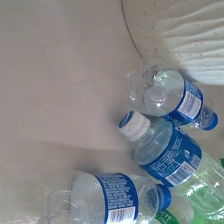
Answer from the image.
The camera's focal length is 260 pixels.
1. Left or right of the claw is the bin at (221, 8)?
right
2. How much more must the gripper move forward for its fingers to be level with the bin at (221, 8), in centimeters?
15.0
